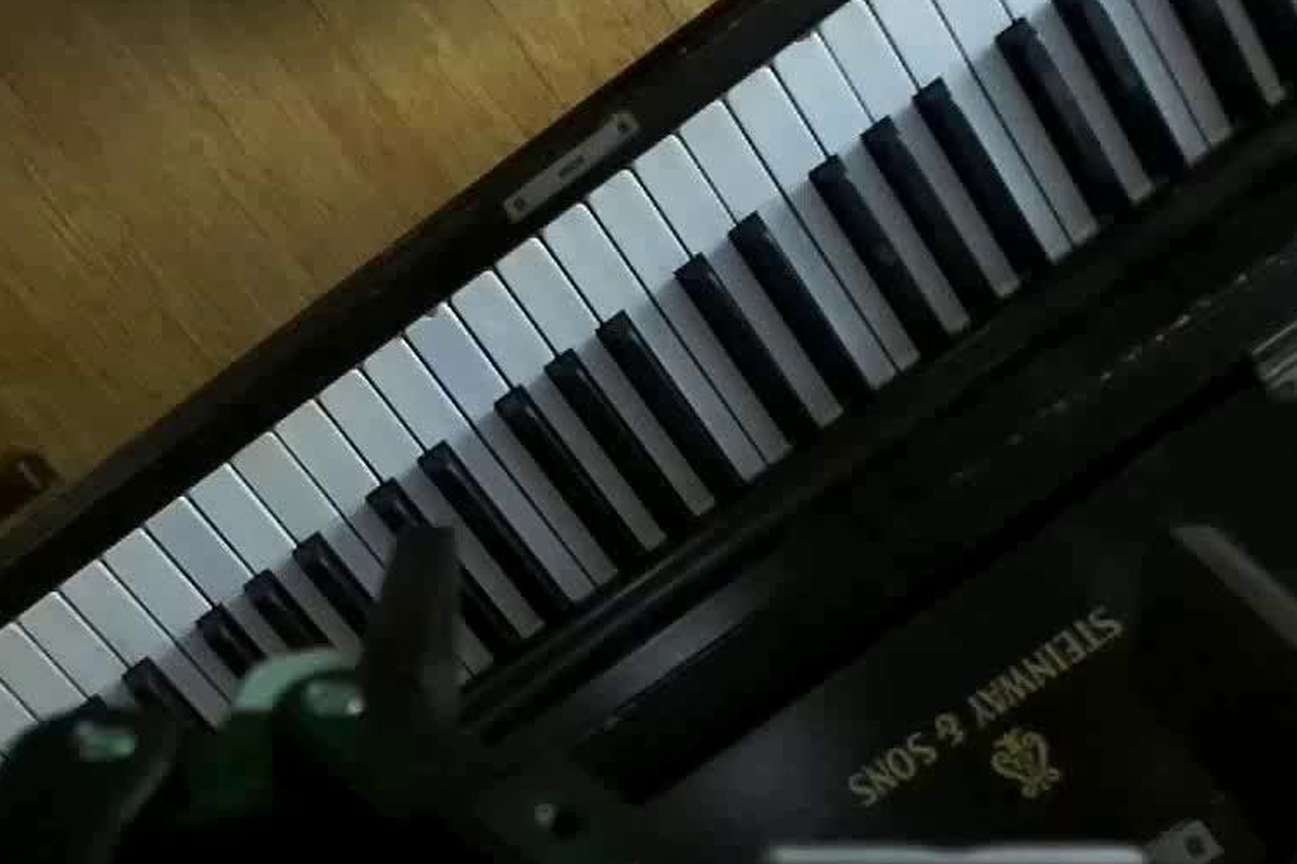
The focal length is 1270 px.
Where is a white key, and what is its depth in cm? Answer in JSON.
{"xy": [544, 292], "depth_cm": 53.6}
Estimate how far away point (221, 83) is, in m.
1.212
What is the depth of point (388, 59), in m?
1.216
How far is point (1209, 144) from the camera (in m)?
0.545
